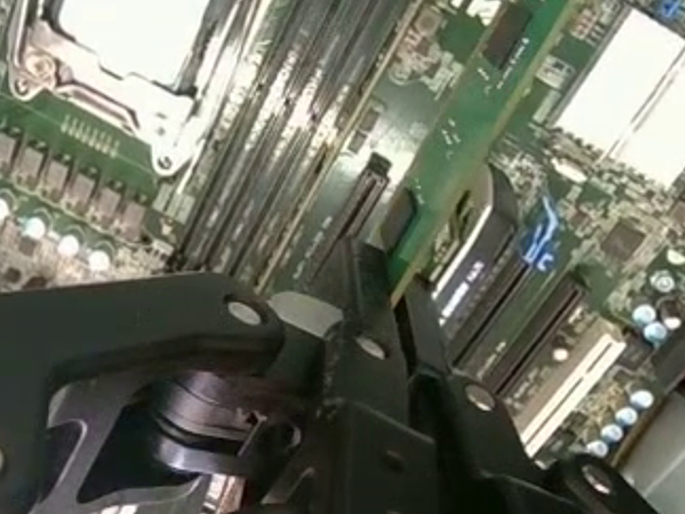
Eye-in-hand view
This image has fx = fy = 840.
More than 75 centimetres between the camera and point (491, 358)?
no
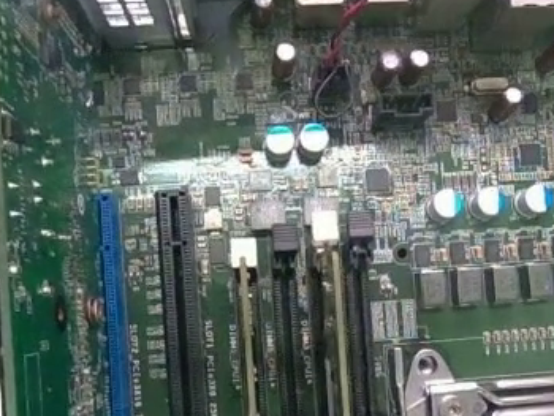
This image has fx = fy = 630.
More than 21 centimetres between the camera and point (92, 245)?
no
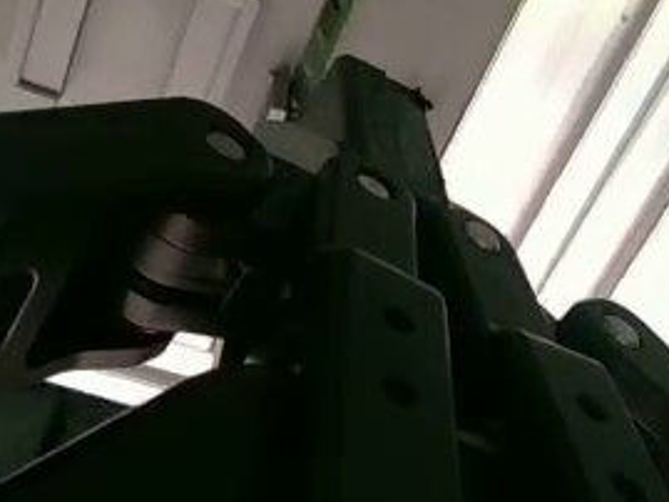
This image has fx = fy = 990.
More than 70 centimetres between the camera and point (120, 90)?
no
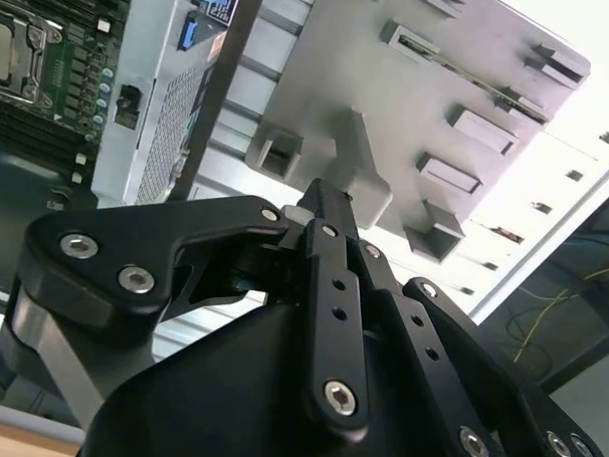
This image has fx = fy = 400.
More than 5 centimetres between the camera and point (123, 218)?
yes
